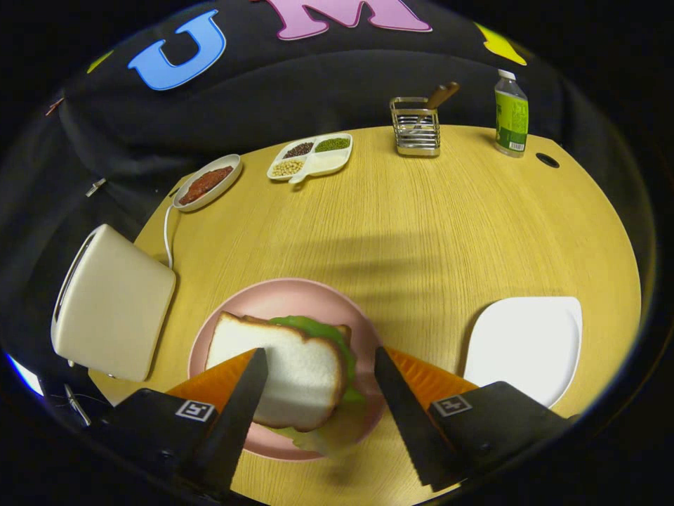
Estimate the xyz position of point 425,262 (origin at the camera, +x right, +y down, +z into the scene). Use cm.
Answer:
(9.4, 1.1, 23.0)

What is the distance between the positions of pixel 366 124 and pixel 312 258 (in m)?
0.458

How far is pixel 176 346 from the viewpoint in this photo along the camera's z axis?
234mm

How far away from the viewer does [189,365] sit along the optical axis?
16.9cm

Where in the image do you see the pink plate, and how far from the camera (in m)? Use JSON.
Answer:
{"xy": [288, 296], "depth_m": 0.222}

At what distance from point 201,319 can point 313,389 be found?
19.6cm

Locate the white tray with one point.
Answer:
(527, 344)

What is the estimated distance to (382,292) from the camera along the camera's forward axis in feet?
0.731

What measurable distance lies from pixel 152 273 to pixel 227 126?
1.687 feet

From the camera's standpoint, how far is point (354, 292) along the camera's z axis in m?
0.230

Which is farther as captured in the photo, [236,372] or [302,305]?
[302,305]

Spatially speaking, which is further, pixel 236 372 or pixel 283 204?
pixel 283 204

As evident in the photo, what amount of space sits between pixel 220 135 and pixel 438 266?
2.205ft

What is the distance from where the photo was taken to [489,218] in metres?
0.239

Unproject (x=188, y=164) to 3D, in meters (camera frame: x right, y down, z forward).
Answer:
(-0.503, -0.361, 0.618)

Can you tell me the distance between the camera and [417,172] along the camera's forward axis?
32.2cm

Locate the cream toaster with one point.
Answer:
(112, 306)

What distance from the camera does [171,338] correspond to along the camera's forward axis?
245mm

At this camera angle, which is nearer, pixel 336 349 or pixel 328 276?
pixel 336 349

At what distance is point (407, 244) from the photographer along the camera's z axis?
24.9cm

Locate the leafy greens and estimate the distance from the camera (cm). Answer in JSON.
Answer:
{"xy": [326, 331], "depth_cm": 18.3}
